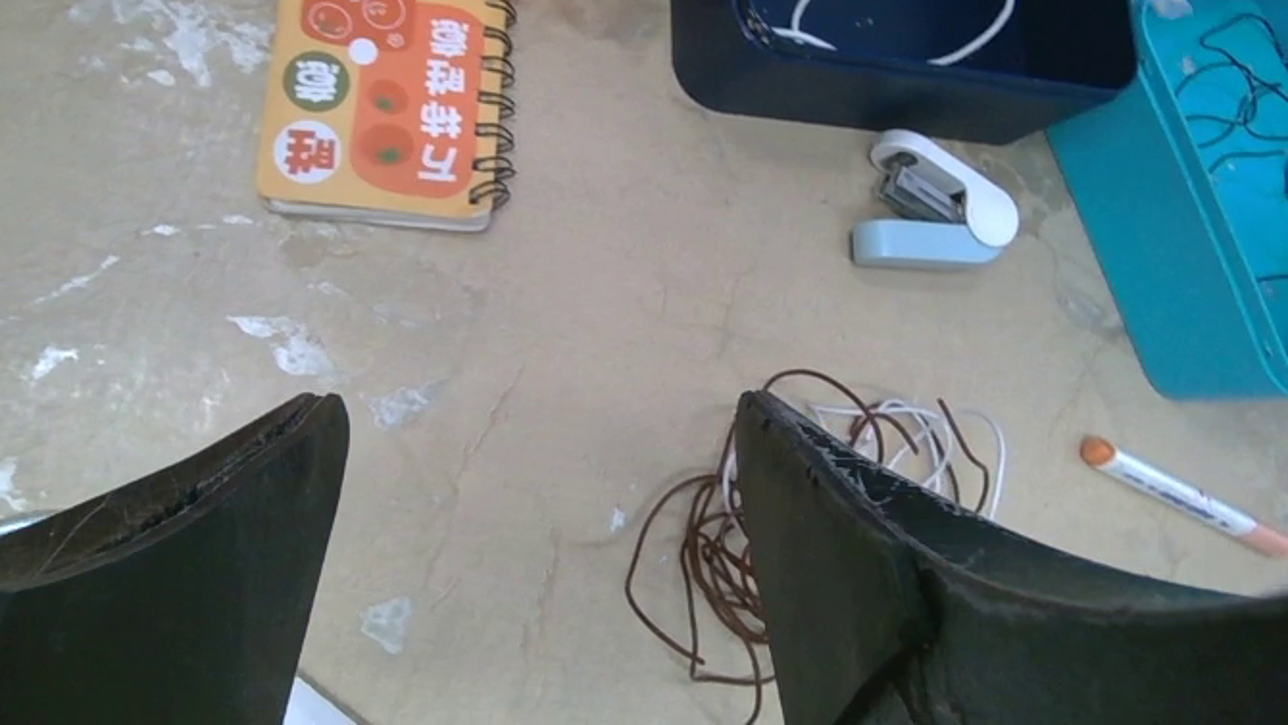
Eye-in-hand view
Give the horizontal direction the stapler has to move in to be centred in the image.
left

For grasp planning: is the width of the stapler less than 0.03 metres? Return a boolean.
false

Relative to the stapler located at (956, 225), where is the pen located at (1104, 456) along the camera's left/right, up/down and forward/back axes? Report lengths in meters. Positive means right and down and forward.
(0.075, 0.099, 0.021)

